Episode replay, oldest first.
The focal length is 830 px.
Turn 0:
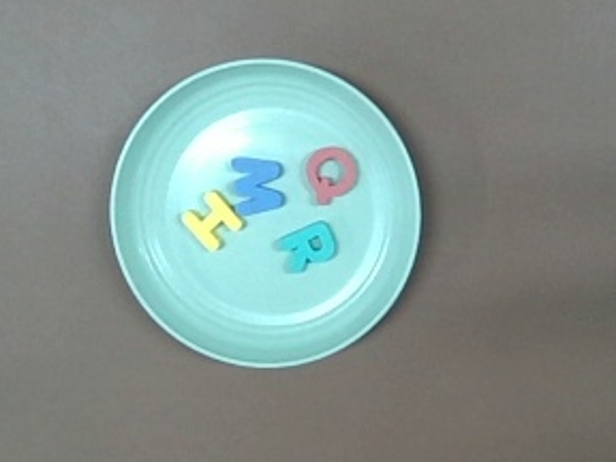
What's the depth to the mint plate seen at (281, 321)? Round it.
56 centimeters
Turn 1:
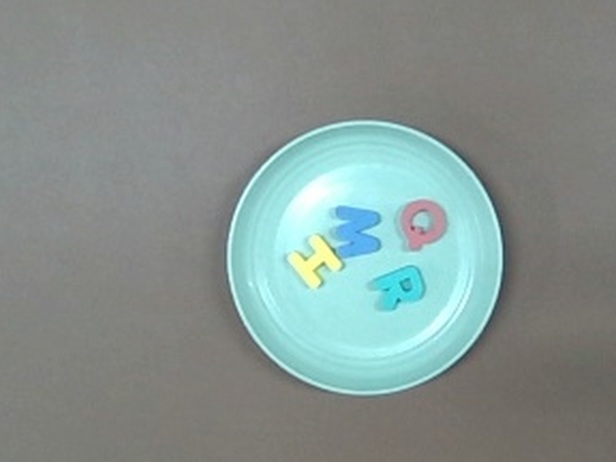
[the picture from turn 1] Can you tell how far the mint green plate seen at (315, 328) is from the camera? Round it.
62 centimeters
